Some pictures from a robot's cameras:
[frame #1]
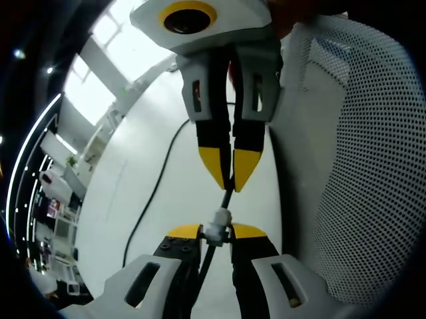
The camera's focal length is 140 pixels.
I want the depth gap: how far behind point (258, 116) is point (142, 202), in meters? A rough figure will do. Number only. 0.25
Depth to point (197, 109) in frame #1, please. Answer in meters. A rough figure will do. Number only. 0.11
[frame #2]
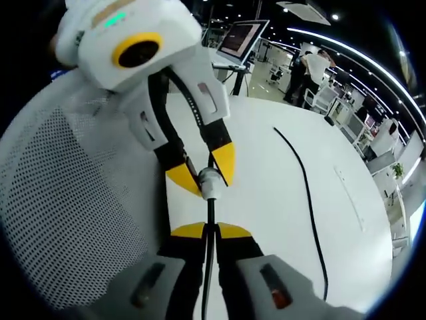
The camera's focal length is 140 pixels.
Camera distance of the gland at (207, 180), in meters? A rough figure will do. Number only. 0.13
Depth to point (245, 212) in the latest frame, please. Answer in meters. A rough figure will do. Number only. 0.24
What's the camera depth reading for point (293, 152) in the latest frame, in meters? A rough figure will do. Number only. 0.39
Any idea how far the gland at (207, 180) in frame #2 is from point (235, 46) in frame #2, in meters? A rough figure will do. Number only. 0.62
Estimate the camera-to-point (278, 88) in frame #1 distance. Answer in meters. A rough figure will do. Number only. 0.08
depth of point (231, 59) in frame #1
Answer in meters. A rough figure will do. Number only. 0.09
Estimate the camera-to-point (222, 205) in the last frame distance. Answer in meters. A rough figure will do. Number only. 0.24
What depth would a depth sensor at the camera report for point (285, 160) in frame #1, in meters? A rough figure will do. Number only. 0.24
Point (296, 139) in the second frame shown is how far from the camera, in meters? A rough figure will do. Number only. 0.44
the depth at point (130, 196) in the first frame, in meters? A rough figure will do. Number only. 0.38
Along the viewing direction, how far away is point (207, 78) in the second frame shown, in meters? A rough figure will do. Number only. 0.09
